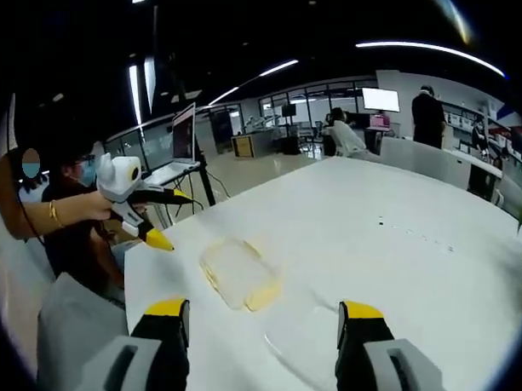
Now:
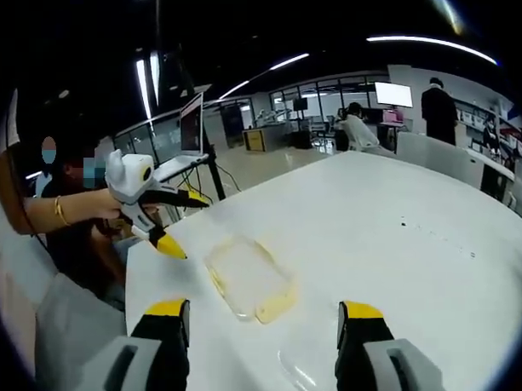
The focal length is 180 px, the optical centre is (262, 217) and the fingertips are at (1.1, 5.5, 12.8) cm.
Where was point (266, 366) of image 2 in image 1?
[256, 350]
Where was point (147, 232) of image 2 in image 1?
[136, 227]
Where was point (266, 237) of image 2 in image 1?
[254, 237]
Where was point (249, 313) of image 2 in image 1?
[240, 303]
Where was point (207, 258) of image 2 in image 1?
[200, 257]
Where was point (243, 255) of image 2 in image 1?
[234, 253]
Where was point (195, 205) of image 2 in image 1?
[180, 202]
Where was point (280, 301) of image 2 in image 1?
[268, 292]
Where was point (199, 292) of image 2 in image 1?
[194, 287]
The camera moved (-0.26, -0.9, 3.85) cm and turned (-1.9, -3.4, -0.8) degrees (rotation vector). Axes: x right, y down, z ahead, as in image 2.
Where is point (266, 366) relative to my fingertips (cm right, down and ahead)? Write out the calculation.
Match in image 1: (256, 350)
Lens distortion: too large to triangulate
Depth by eye ≈ 16.2 cm
Right of the camera ≈ 0.5 cm
Down from the camera ≈ 18.2 cm
From the fingertips = (right, down, depth) - fingertips = (0.5, 18.2, 16.2) - (1.1, 5.5, 12.8) = (-0.6, 12.7, 3.4) cm
Between the fingers? no
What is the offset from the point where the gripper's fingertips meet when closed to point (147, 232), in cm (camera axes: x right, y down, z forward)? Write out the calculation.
Match in image 1: (136, 227)
Lens distortion: too large to triangulate
Depth by eye ≈ 23.7 cm
Right of the camera ≈ -17.8 cm
Down from the camera ≈ 2.5 cm
From the fingertips = (right, down, depth) - fingertips = (-17.8, 2.5, 23.7) - (1.1, 5.5, 12.8) = (-18.9, -3.0, 10.9) cm
Between the fingers? no
